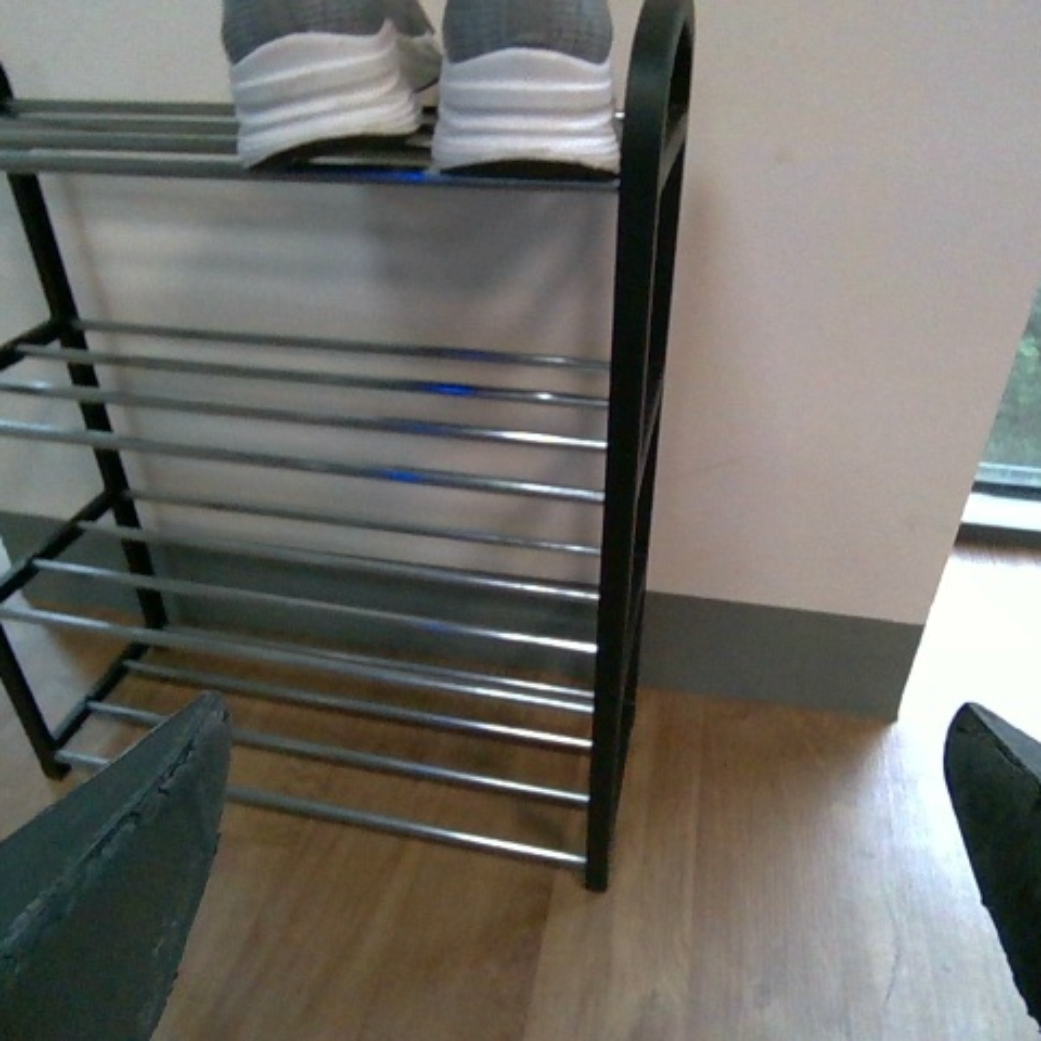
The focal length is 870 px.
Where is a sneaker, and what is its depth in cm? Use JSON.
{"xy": [525, 74], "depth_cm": 36.7}
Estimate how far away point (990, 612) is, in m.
0.95
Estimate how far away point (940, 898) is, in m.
0.66
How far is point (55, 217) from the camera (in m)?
0.66
